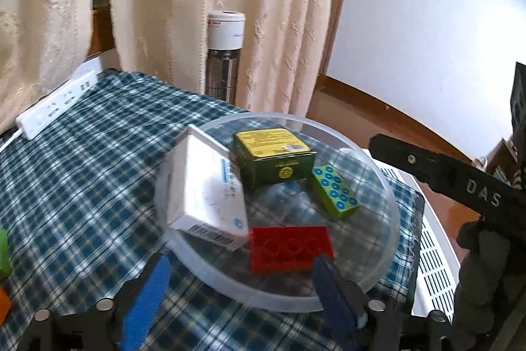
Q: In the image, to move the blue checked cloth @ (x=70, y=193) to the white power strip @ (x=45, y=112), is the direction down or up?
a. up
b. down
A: a
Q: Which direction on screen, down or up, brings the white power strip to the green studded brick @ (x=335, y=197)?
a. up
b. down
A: b
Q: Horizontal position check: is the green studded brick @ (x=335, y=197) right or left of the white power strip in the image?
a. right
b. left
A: a
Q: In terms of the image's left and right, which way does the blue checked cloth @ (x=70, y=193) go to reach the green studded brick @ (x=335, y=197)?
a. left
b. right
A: b
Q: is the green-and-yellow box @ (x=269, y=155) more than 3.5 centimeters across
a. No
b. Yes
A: b
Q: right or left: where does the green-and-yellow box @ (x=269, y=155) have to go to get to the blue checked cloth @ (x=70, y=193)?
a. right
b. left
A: b
